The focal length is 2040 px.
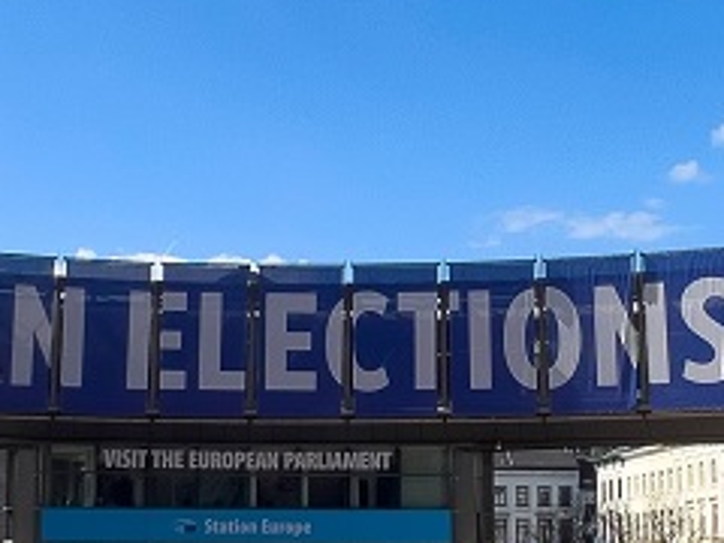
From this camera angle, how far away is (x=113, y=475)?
52.3 metres

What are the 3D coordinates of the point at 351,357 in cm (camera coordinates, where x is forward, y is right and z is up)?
(4986, -28, -208)

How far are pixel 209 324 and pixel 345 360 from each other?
3422mm

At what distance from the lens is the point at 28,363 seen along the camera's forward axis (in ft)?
160

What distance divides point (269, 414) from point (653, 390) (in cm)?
921

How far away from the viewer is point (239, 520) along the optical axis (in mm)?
52392

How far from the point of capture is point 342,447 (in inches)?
2073

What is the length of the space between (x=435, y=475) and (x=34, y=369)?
10928mm

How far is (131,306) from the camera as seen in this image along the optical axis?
49414 millimetres

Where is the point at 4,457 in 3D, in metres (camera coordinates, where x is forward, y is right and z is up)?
(53.77, -9.45, -4.88)

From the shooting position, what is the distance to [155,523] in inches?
2050

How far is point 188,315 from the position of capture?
4958cm

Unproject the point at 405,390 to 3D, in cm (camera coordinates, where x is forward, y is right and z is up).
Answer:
(4975, 104, -288)

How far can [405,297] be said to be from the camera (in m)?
49.8

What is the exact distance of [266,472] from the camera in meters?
52.7

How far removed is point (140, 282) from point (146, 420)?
3439 mm
